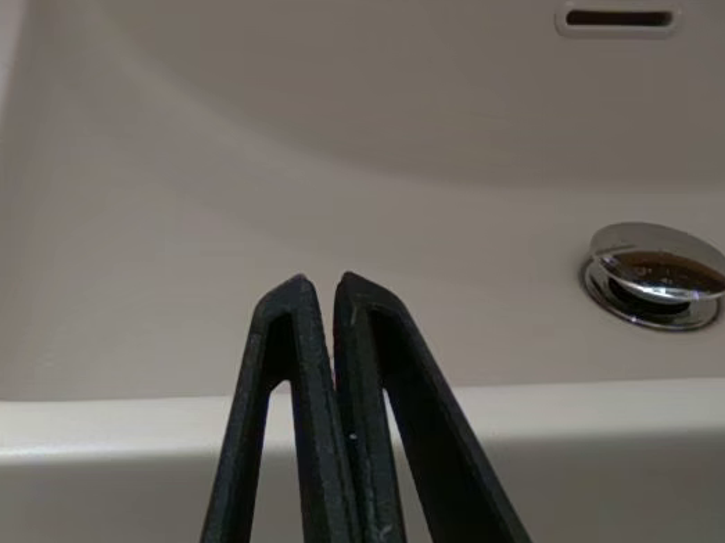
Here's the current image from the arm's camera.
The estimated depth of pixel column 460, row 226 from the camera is 46.6 centimeters.
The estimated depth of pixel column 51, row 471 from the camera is 15.3 centimeters.
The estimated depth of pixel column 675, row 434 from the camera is 19.5 centimeters.
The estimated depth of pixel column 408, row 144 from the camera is 48.0 centimeters.
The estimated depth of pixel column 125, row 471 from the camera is 15.6 centimeters.
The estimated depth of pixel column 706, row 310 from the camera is 43.4 centimeters.
